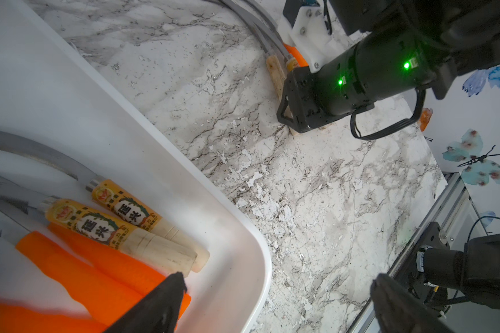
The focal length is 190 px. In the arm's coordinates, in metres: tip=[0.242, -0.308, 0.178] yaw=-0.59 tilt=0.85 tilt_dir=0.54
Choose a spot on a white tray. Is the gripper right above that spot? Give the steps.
White tray: pixel (61, 106)
Where the gripper would land: (215, 251)
Error right in the picture ≈ -0.169 m
Error up in the picture ≈ 0.142 m
Picture right, in the arm's axes = (cos(yaw), sin(yaw)) = (cos(-0.59), sin(-0.59)) = (0.831, -0.556)
Picture up, in the arm's axes = (-sin(yaw), cos(yaw)) = (0.556, 0.831)
Move = error right * picture right + error up * picture up = -0.169 * (0.831, -0.556) + 0.142 * (0.556, 0.831) = (-0.061, 0.212) m
Goal = tip + move = (0.242, -0.308) + (-0.061, 0.212) = (0.181, -0.096) m
Length of the move = sqrt((-0.061)^2 + 0.212^2) = 0.221 m
Lined up (within 0.02 m)? 0.221 >= 0.02, so no
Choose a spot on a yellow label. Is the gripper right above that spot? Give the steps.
Yellow label: pixel (111, 196)
Where the gripper would land: (215, 251)
Error right in the picture ≈ -0.107 m
Error up in the picture ≈ 0.054 m
Picture right, in the arm's axes = (cos(yaw), sin(yaw)) = (cos(-0.59), sin(-0.59)) = (0.831, -0.556)
Picture up, in the arm's axes = (-sin(yaw), cos(yaw)) = (0.556, 0.831)
Move = error right * picture right + error up * picture up = -0.107 * (0.831, -0.556) + 0.054 * (0.556, 0.831) = (-0.059, 0.104) m
Goal = tip + move = (0.242, -0.308) + (-0.059, 0.104) = (0.183, -0.204) m
Length of the move = sqrt((-0.059)^2 + 0.104^2) = 0.120 m
Lined up (within 0.02 m)? 0.120 >= 0.02, so no
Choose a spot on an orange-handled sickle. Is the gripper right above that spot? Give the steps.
Orange-handled sickle: pixel (76, 330)
Where the gripper would land: (215, 251)
Error right in the picture ≈ -0.114 m
Error up in the picture ≈ -0.053 m
Picture right, in the arm's axes = (cos(yaw), sin(yaw)) = (cos(-0.59), sin(-0.59)) = (0.831, -0.556)
Picture up, in the arm's axes = (-sin(yaw), cos(yaw)) = (0.556, 0.831)
Move = error right * picture right + error up * picture up = -0.114 * (0.831, -0.556) + (-0.053) * (0.556, 0.831) = (-0.124, 0.019) m
Goal = tip + move = (0.242, -0.308) + (-0.124, 0.019) = (0.118, -0.289) m
Length of the move = sqrt((-0.124)^2 + 0.019^2) = 0.125 m
Lined up (within 0.02 m)? 0.125 >= 0.02, so no
